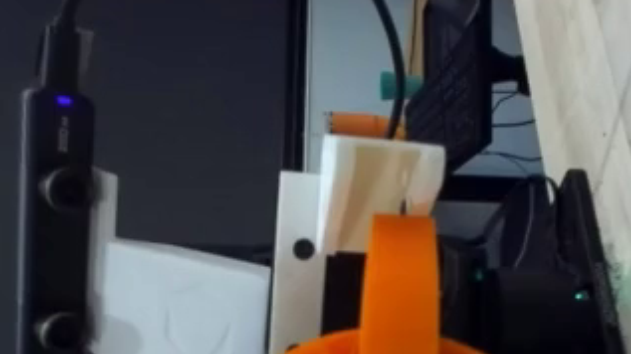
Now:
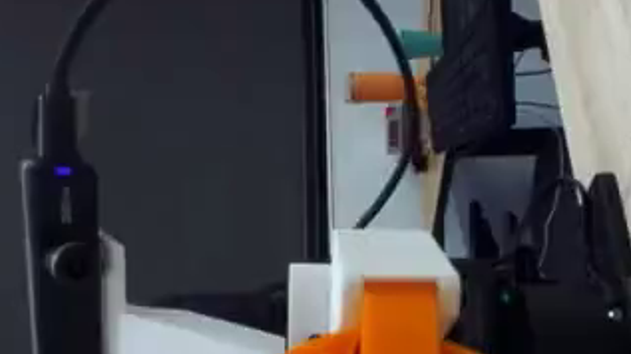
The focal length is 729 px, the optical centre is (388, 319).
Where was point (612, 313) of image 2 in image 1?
[579, 295]
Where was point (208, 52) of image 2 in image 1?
[191, 84]
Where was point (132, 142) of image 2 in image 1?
[109, 166]
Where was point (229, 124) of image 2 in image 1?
[208, 154]
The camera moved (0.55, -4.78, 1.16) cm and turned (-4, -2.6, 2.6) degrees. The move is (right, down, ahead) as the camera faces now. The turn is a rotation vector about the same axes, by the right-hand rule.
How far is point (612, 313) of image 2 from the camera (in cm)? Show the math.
In image 1: (579, 295)
Lens distortion: small
With the camera's turn undone = (579, 295) rotated by (4, 2.6, -2.6) degrees = (613, 234)
Disparity in y = 234 - 313 = -79 px
Pixels from centre = 234 - 319 = -85 px
Depth = (focal length × move down - pixels from centre × move ahead) / disparity = (729 × (-4.78) - (-85) × 1.16) / (-79) = (-3484.62 - (-98.6)) / (-79) = -3386.02 / (-79) = 42.9 cm
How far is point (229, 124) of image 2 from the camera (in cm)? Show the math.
In image 1: (208, 154)
Lens distortion: small
With the camera's turn undone = (208, 154) rotated by (4, 2.6, -2.6) degrees = (231, 109)
Disparity in y = 109 - 124 = -15 px
Pixels from centre = 109 - 319 = -210 px
Depth = (focal length × move down - pixels from centre × move ahead) / disparity = (729 × (-4.78) - (-210) × 1.16) / (-15) = (-3484.62 - (-243.6)) / (-15) = -3241.02 / (-15) = 216.1 cm
